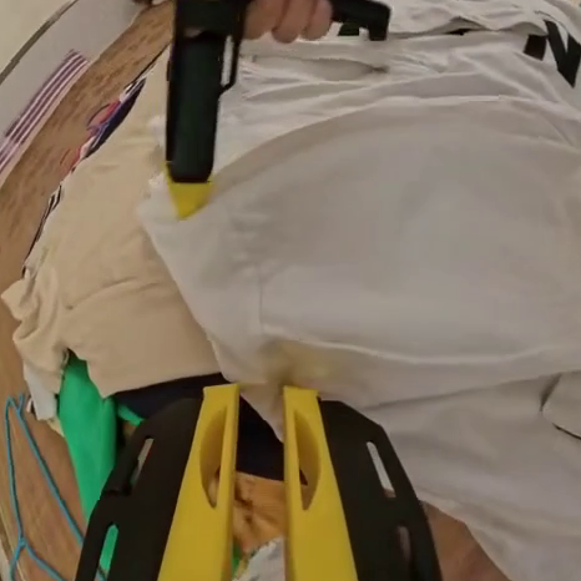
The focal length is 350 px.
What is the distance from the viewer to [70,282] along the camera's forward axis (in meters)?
0.333

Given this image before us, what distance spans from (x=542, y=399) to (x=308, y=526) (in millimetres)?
173

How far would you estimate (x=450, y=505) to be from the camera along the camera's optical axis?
0.174 meters

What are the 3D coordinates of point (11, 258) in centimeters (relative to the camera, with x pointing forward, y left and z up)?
(85.9, 81.0, 14.8)

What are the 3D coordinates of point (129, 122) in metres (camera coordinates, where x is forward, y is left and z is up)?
(0.506, 0.243, 0.279)

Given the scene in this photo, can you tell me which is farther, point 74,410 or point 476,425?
point 74,410

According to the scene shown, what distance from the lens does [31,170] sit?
3.866ft

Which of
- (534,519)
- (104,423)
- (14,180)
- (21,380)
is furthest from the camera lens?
(14,180)

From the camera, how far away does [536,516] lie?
0.473ft

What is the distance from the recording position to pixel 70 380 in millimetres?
312

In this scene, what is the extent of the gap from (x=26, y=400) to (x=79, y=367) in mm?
329

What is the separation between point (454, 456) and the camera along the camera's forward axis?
0.176 metres

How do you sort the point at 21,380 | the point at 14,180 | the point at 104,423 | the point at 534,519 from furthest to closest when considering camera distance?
the point at 14,180
the point at 21,380
the point at 104,423
the point at 534,519

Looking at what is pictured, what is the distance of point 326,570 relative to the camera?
54 millimetres

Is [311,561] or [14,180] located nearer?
[311,561]

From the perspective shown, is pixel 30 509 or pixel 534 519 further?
pixel 30 509

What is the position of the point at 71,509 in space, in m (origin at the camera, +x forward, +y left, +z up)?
(0.333, 0.284, -0.264)

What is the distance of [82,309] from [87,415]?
0.105m

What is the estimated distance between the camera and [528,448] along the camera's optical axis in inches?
6.35

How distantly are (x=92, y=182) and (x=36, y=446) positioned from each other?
1.358ft

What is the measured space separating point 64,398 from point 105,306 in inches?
5.58

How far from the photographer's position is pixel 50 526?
33.9 centimetres

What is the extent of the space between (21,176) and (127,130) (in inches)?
47.11
